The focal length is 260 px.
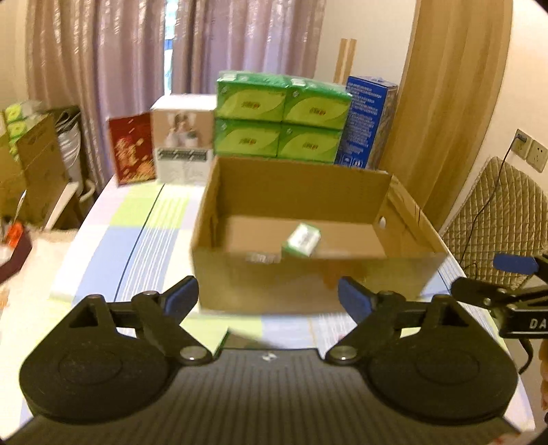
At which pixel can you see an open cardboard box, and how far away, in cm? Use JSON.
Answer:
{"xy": [308, 284], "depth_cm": 29.5}

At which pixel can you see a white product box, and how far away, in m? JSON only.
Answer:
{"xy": [181, 136], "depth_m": 0.488}

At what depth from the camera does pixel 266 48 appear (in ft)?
3.812

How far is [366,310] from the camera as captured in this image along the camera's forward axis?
0.333ft

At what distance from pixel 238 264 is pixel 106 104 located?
1474mm

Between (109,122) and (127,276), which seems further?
(109,122)

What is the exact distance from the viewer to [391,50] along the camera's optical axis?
0.602 meters

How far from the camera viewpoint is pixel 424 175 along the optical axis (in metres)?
0.803

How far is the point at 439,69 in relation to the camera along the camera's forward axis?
0.552 m

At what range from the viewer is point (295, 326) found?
33.9 centimetres

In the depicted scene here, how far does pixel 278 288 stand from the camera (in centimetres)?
29.7

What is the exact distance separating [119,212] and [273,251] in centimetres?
32.3

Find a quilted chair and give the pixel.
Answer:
[493, 212]

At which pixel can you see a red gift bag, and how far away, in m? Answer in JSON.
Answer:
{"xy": [132, 150], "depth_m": 0.485}

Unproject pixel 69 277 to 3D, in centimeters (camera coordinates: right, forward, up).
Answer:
(-33.5, 32.2, -10.1)

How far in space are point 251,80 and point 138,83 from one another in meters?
1.129

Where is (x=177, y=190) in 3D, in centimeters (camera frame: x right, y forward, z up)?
(-20.5, 55.0, 6.1)

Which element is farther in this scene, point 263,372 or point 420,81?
point 420,81

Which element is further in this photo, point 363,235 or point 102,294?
point 363,235

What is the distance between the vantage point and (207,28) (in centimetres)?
106.9

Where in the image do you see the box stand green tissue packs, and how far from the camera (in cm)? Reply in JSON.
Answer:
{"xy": [277, 117], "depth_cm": 48.3}

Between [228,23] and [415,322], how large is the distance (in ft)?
4.830
